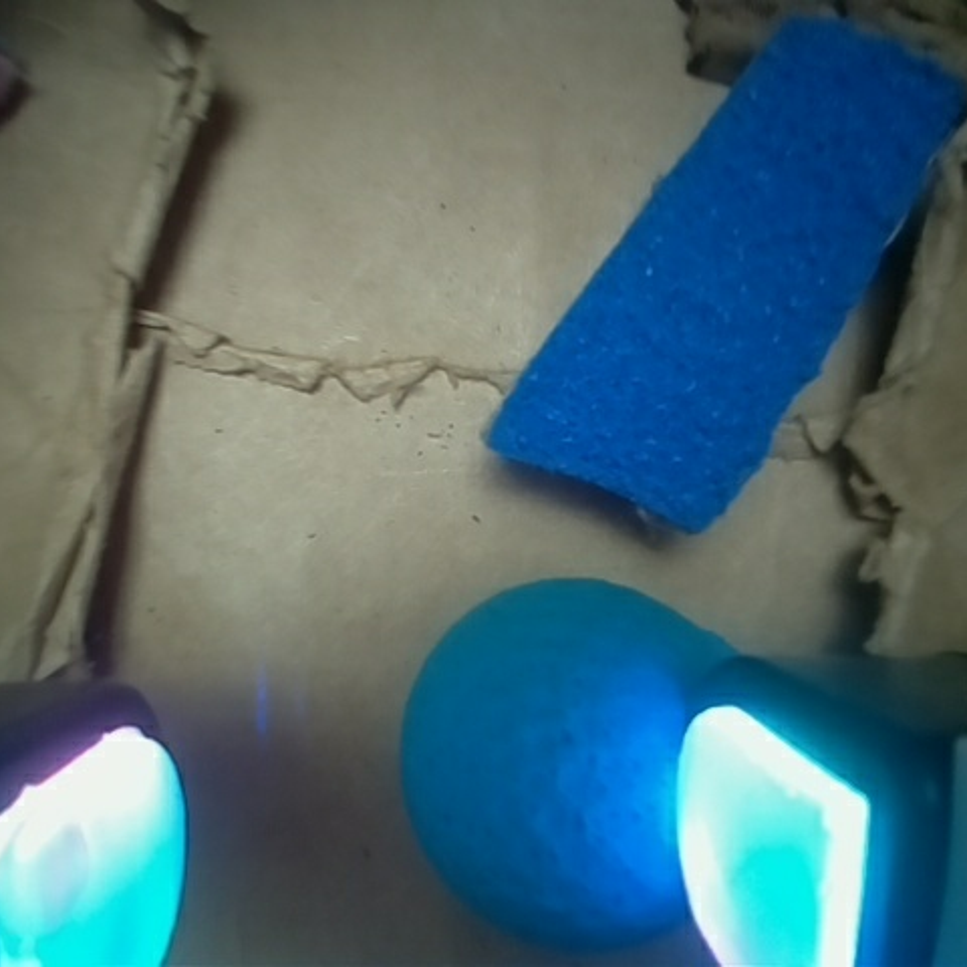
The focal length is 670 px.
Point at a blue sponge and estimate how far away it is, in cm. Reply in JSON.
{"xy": [653, 397], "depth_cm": 7.6}
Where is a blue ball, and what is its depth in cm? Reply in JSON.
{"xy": [510, 689], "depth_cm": 7.2}
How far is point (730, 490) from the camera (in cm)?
7.6
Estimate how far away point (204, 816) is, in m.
0.094
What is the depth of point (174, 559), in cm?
9.5
